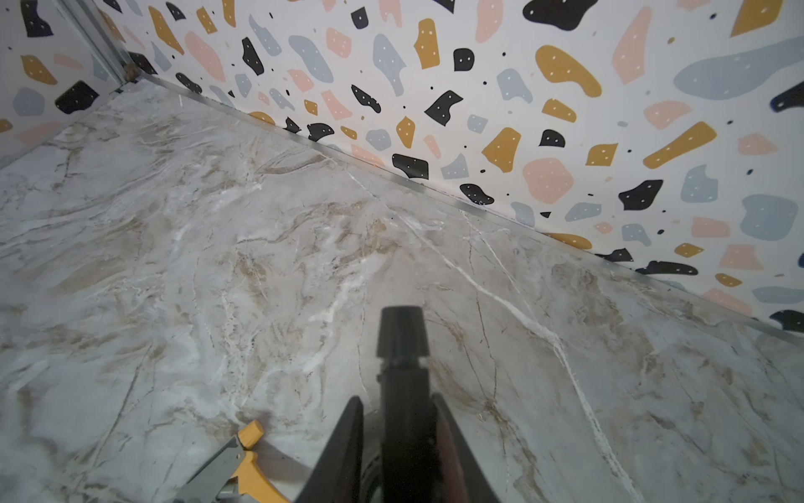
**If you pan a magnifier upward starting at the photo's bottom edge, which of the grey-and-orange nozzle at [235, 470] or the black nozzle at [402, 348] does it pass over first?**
the grey-and-orange nozzle

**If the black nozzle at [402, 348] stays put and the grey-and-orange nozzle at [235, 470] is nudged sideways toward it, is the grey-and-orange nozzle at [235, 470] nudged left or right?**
right

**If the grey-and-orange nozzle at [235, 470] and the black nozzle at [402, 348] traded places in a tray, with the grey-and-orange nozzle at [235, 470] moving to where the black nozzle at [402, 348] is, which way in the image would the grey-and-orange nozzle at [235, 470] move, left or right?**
right

